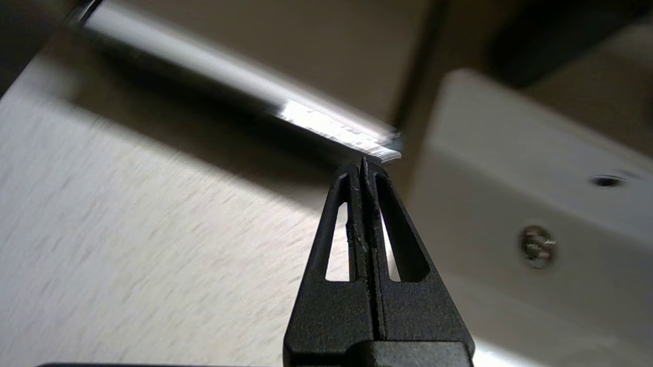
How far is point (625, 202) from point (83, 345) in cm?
57.2

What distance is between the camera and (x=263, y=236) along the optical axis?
0.266m

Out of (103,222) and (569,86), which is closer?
(103,222)

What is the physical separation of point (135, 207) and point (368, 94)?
0.184 m

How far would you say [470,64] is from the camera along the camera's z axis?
0.353 metres

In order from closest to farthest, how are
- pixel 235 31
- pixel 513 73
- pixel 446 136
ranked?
pixel 235 31 < pixel 513 73 < pixel 446 136

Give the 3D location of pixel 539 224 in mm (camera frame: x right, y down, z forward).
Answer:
(286, 55, 461)

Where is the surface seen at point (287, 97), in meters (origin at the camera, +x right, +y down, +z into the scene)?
(-0.024, -0.054, 0.220)

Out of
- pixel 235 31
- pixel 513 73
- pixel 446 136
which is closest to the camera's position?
pixel 235 31

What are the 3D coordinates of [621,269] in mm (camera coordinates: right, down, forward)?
(402, 117, 463)

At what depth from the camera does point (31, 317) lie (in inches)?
8.86

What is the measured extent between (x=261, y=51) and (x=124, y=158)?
5.16 inches

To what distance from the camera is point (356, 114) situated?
8.99 inches

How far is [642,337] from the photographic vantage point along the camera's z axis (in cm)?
44.6

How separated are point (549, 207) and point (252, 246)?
0.413 m

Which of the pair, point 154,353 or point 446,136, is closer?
point 154,353

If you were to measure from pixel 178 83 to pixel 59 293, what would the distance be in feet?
0.530

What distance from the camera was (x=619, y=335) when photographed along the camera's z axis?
442mm

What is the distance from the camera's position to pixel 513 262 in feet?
1.458

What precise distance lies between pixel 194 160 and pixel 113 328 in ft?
0.419

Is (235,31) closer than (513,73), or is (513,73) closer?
(235,31)

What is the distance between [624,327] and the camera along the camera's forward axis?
446 millimetres

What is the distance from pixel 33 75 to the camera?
264mm
